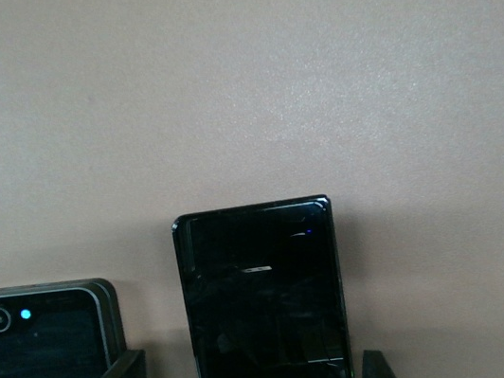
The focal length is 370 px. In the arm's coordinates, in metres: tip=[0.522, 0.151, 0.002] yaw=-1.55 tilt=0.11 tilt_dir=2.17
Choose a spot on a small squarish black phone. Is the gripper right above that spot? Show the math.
Small squarish black phone: pixel (39, 344)
Going straight down, the gripper lands at: (254, 358)
Gap right in the image ≈ -0.101 m
Gap up in the image ≈ 0.005 m
Image right, in the arm's axes = (cos(yaw), sin(yaw)) = (cos(-1.55), sin(-1.55)) = (0.021, -1.000)
Image up, in the arm's axes = (-sin(yaw), cos(yaw)) = (1.000, 0.021)
Move = gap right × image right + gap up × image up = -0.101 × (0.021, -1.000) + 0.005 × (1.000, 0.021) = (0.003, 0.101) m
Target = tip + move = (0.522, 0.151) + (0.003, 0.101) = (0.525, 0.252) m
Distance to move = √(0.003² + 0.101²) = 0.101 m
Lined up (within 0.02 m)? 0.101 ≥ 0.02, so no
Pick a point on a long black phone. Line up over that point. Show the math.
Long black phone: pixel (261, 311)
Going straight down, the gripper lands at: (254, 358)
Gap right in the image ≈ 0.004 m
Gap up in the image ≈ 0.024 m
Image right, in the arm's axes = (cos(yaw), sin(yaw)) = (cos(-1.55), sin(-1.55)) = (0.021, -1.000)
Image up, in the arm's axes = (-sin(yaw), cos(yaw)) = (1.000, 0.021)
Move = gap right × image right + gap up × image up = 0.004 × (0.021, -1.000) + 0.024 × (1.000, 0.021) = (0.024, -0.003) m
Target = tip + move = (0.522, 0.151) + (0.024, -0.003) = (0.546, 0.148) m
Distance to move = √(0.024² + (-0.003)²) = 0.024 m
Lined up already (within 0.02 m)? 0.024 ≥ 0.02, so no
